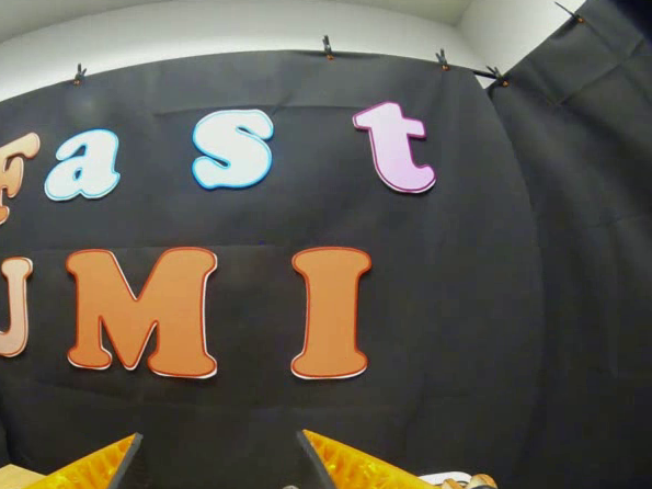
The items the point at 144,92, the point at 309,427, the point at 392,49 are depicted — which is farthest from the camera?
the point at 392,49

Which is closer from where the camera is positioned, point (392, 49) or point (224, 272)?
point (224, 272)

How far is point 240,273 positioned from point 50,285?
1.572 ft

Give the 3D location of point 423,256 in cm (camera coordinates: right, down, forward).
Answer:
(23.3, 2.5, 81.0)

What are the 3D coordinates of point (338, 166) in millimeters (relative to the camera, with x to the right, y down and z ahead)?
(38, -215, 846)

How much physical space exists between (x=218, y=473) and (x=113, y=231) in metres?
0.695

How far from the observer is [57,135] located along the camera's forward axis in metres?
0.724

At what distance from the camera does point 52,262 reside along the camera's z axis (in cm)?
66.3

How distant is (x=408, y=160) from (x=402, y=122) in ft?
0.490

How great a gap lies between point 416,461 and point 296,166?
0.849 metres

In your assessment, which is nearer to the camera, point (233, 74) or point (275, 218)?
point (275, 218)

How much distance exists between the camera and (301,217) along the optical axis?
790 millimetres

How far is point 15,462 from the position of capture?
0.510 metres

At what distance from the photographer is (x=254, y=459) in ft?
2.077

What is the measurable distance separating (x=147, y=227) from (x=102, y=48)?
82.0 centimetres

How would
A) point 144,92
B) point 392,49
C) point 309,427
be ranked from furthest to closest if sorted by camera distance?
point 392,49 > point 144,92 > point 309,427

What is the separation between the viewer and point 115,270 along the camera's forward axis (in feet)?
2.243

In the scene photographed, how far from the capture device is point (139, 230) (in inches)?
28.33

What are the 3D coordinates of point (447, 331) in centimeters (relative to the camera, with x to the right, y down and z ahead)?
(29.6, 21.3, 76.7)

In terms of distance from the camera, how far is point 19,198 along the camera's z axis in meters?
0.673

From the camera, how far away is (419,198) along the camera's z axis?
0.854 metres

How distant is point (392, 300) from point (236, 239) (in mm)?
379

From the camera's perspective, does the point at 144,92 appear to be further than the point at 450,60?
No
